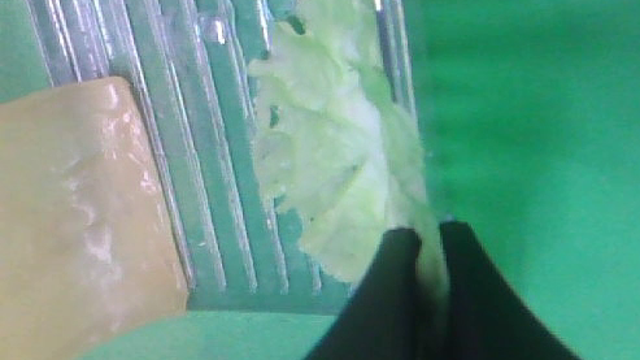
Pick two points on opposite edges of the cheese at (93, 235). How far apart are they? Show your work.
Physical size ≈ 8.1 cm
Edges: (93, 81), (93, 345)
Size in pixels = 345 − 81 = 264 px
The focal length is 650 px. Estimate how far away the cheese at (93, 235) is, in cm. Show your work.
Depth = focal length × physical size / size in pixels = 650 × 8.1 / 264 = 19.9 cm
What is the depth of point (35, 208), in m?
0.186
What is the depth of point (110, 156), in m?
0.200
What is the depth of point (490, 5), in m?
0.165
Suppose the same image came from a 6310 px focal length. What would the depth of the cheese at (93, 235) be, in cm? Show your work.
Depth = focal length × physical size / size in pixels = 6310 × 8.1 / 264 = 193.6 cm
